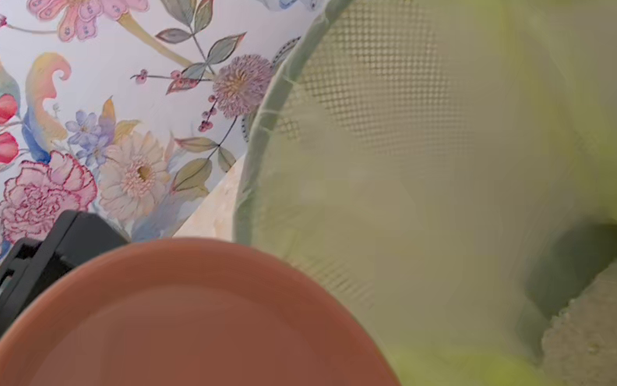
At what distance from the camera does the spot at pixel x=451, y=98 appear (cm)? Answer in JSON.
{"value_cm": 28.4}
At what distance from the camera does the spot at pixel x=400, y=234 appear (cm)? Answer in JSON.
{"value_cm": 28.6}
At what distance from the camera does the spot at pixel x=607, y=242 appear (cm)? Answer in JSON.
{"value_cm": 38.8}
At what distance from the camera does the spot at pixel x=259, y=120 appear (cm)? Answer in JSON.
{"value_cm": 25.0}
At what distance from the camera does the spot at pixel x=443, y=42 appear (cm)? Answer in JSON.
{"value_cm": 26.4}
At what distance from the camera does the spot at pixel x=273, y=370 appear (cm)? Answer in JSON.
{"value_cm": 9.2}
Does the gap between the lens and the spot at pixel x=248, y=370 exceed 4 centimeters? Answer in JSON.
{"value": true}
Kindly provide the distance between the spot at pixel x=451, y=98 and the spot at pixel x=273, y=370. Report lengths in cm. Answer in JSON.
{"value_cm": 21.9}
